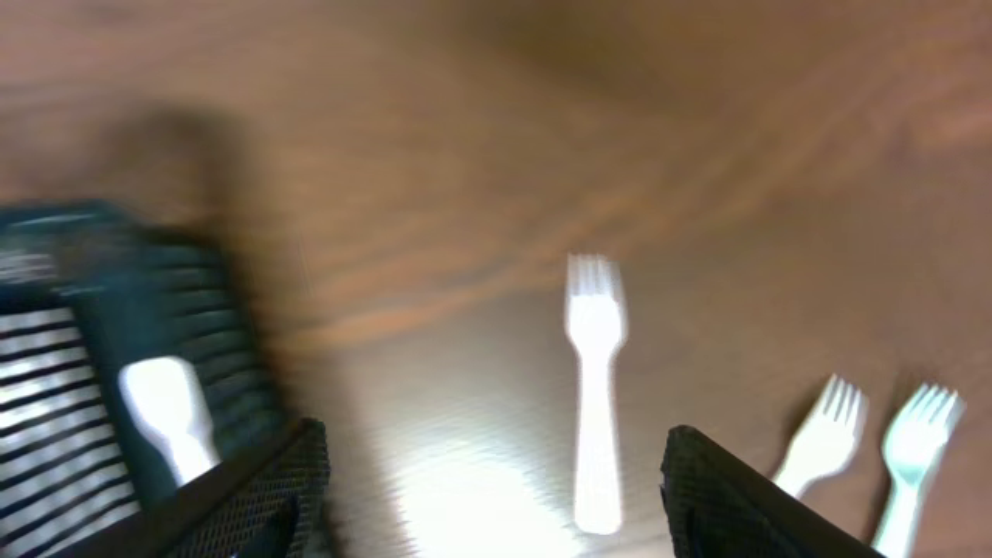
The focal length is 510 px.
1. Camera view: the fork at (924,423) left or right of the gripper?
right
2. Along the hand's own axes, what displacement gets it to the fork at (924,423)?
0.237 m right; 0.116 m down; 0.145 m forward
